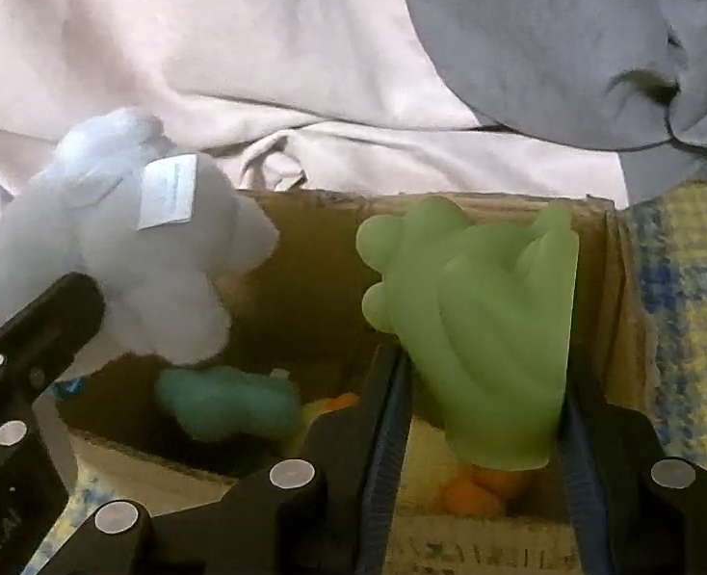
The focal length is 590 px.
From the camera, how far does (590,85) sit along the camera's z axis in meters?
0.351

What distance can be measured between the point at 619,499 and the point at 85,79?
0.433 metres

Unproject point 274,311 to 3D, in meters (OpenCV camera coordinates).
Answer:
(-0.048, 0.015, 0.360)

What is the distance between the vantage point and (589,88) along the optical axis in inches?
13.90

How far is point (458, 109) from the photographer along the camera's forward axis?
1.514 feet

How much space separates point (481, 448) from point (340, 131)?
0.397 m

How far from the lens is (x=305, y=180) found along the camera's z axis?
20.35 inches

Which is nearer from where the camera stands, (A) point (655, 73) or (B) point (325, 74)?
(A) point (655, 73)

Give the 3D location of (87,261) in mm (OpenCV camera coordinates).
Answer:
(-74, -5, 153)

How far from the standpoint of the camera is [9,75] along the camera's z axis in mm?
353

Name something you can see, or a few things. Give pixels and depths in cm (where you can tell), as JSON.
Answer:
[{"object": "plush", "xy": [123, 241], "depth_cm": 15.0}, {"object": "orange toy", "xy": [480, 491]}, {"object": "teal toy", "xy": [224, 400], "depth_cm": 27.9}, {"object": "green soft toy", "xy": [489, 327], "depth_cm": 10.2}]

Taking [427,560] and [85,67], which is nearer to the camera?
[427,560]

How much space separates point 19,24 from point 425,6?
0.981 feet

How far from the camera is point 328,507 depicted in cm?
8.0

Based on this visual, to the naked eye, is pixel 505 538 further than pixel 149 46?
No

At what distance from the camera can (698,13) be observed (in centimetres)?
30.2

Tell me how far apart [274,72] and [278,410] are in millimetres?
246

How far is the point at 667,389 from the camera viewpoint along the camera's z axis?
33.0 centimetres
